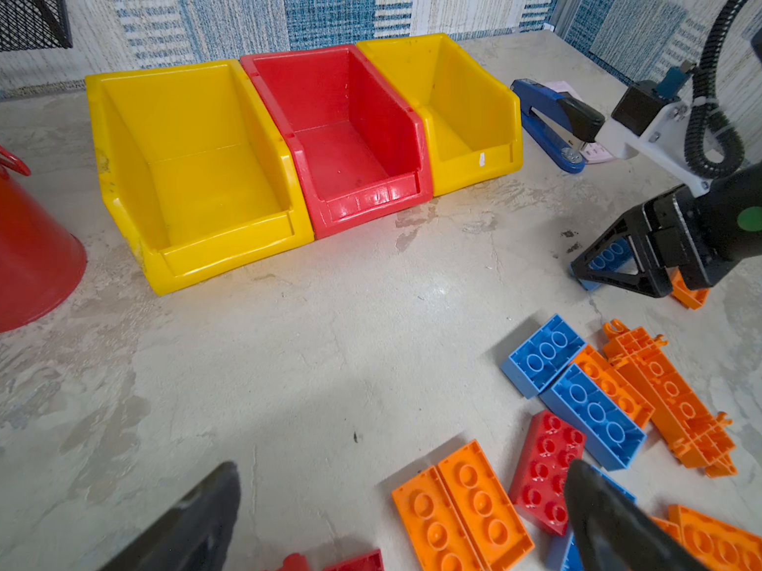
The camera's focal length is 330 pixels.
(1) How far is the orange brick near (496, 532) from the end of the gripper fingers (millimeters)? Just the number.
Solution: 157
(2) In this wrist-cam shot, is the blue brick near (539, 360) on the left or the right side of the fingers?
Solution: right
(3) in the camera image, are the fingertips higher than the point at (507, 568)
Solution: yes
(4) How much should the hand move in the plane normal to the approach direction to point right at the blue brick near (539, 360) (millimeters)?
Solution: right by 110, down by 76
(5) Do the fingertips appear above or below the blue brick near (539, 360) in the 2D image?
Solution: below
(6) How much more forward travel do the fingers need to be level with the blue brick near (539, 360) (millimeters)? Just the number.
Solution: 142
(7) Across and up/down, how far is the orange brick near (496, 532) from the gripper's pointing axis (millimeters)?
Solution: right by 61, down by 133
